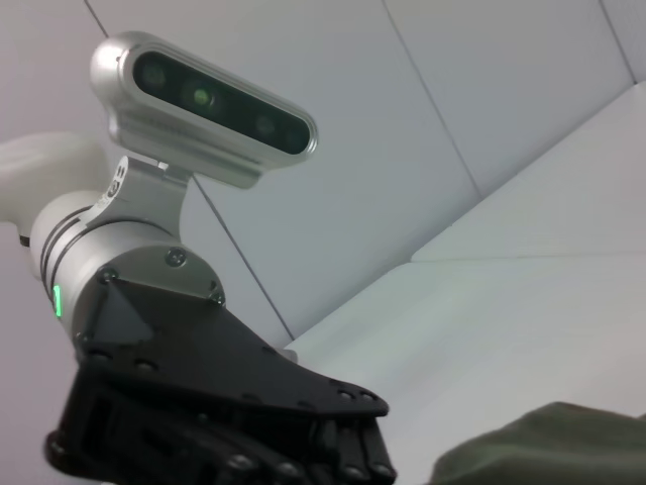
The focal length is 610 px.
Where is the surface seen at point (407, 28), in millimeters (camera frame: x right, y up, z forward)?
(120, 331, 939)

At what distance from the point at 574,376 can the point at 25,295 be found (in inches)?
24.69

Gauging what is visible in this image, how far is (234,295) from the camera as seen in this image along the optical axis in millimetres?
841

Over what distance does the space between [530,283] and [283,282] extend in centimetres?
37.3

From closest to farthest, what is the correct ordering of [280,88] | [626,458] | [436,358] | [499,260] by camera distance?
[626,458]
[436,358]
[499,260]
[280,88]

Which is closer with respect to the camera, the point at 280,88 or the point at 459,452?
the point at 459,452

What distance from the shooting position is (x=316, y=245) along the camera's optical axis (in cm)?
88.6

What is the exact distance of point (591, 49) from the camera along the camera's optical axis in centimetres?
106.6

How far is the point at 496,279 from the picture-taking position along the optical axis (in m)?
0.66

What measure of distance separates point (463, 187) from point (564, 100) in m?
0.25

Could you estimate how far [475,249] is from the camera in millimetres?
785

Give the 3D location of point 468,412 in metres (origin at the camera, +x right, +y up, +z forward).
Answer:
(0.103, -0.122, 0.450)

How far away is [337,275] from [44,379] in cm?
40.5

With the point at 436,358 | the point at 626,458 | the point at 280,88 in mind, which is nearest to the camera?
the point at 626,458

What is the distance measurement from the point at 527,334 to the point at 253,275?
435mm

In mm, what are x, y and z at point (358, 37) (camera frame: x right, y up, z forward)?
(45, 308, 909)

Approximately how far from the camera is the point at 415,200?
947mm

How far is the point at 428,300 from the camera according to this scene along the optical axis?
27.90 inches

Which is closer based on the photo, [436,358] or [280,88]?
[436,358]

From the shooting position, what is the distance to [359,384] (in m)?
0.60

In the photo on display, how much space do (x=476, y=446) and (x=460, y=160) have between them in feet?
2.14

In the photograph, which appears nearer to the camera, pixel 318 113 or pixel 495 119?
pixel 318 113

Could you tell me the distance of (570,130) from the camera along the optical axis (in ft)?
3.47
